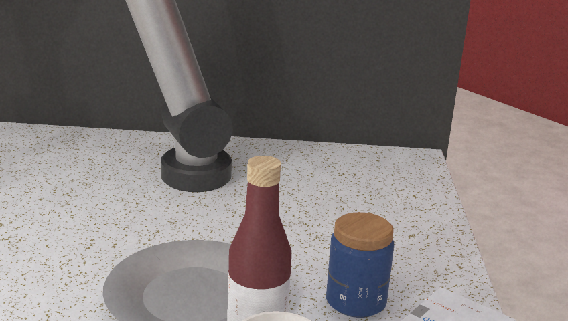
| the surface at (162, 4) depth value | 100 centimeters |
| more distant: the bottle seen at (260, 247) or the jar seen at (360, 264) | The jar |
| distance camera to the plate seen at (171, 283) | 89 centimeters |
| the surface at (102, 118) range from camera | 132 centimeters |
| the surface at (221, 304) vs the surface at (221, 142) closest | The surface at (221, 304) |
